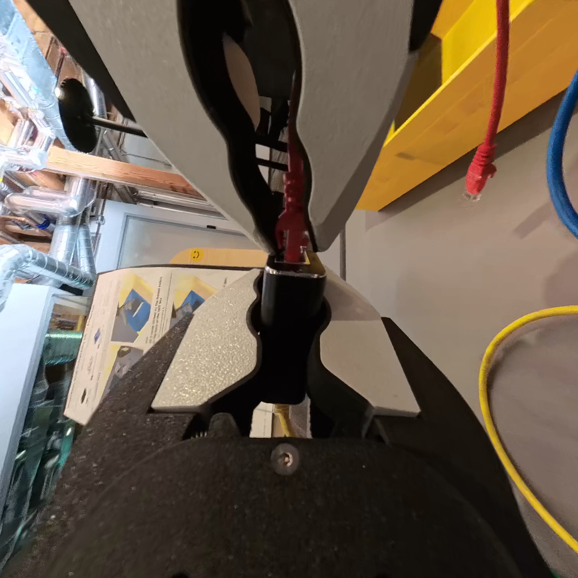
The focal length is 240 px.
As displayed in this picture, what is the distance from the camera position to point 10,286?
2.062 m

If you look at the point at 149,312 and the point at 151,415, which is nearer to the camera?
the point at 151,415

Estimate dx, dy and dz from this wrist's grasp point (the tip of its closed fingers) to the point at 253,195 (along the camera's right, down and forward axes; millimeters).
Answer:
(-10, -21, -68)

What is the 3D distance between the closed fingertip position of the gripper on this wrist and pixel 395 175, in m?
0.257

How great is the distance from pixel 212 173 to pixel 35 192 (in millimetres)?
3913

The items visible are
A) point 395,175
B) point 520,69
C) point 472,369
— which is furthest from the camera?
point 395,175

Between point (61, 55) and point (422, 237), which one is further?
point (61, 55)

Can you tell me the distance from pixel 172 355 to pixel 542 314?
25.8 centimetres

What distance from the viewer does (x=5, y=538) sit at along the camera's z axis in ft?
7.923

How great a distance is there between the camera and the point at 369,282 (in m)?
0.421

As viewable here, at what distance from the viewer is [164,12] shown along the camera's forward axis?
0.047 meters

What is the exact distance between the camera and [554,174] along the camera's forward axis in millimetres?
146

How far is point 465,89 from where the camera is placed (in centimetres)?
19.4

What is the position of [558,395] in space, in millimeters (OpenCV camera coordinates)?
(204, 81, 184)

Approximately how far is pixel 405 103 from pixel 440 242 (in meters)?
0.170

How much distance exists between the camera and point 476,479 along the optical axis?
0.050 metres

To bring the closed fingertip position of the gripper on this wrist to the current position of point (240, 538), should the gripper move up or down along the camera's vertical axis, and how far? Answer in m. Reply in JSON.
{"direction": "down", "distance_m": 0.049}

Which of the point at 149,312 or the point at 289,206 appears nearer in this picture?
the point at 289,206

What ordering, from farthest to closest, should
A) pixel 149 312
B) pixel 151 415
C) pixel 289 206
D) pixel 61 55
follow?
pixel 61 55 → pixel 149 312 → pixel 289 206 → pixel 151 415

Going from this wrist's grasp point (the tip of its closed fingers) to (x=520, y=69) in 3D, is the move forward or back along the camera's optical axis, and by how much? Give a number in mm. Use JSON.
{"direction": "forward", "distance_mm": 35}

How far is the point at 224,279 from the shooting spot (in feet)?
1.444

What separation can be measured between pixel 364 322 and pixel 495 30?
38.4 cm

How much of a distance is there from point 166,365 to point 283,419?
0.068m

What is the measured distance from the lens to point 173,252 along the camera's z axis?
396.8 centimetres

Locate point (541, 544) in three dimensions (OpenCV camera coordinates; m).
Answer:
(0.191, 0.193, 0.183)

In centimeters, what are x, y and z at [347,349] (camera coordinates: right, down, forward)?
(1.9, 2.0, 8.0)

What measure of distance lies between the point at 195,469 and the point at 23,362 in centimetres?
310.3
